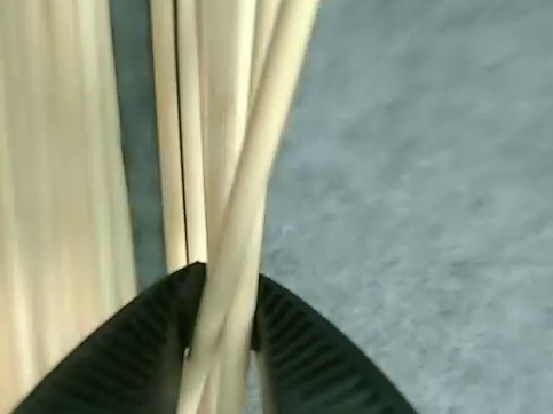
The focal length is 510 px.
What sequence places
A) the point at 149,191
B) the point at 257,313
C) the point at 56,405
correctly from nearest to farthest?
the point at 56,405 → the point at 257,313 → the point at 149,191

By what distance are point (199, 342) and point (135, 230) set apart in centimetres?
4.3

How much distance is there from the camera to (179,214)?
141mm

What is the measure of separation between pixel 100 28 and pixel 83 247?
56 mm

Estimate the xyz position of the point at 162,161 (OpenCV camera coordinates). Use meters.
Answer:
(-0.031, -0.012, 0.139)

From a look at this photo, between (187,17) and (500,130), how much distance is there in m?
0.10

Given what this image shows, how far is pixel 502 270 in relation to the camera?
169mm

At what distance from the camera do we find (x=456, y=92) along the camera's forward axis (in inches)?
6.10

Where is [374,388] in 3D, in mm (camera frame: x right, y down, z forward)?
(17, 31, 89)

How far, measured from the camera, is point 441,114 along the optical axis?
15.6cm

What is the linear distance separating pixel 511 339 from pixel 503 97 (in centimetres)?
7.8

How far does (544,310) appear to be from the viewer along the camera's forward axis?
0.574 feet

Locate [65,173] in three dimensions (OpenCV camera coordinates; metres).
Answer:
(-0.053, -0.008, 0.128)

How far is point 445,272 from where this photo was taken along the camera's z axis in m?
0.17

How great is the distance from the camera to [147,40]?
0.14 metres

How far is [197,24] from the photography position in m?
0.13

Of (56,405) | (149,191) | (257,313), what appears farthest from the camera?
(149,191)

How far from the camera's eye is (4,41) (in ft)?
0.39

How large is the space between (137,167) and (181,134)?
0.01m

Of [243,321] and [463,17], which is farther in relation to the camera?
[463,17]

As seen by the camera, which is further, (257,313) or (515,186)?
(515,186)

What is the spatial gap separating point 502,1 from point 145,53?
0.10 m
